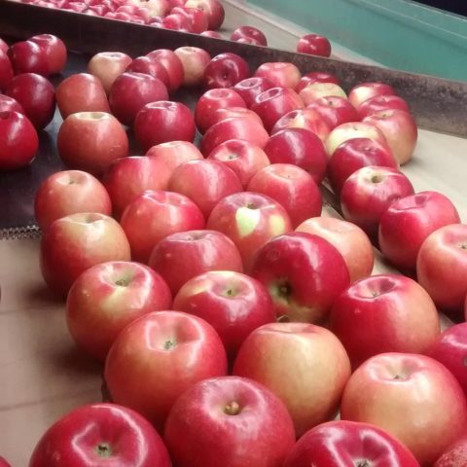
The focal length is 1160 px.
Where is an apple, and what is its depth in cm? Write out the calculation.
Location: (161, 362)
Edge pixels: (110, 394), (214, 330)
Size in pixels = sqrt((214 - 110)**2 + (394 - 330)**2) = 122 px
Actual size ~ 7.5 cm
Distance from the camera = focal length * actual size / size in pixels = 1160 * 7.5 / 122 = 71.3 cm
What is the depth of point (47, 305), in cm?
86.8
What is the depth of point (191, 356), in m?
0.71
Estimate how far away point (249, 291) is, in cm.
77.6
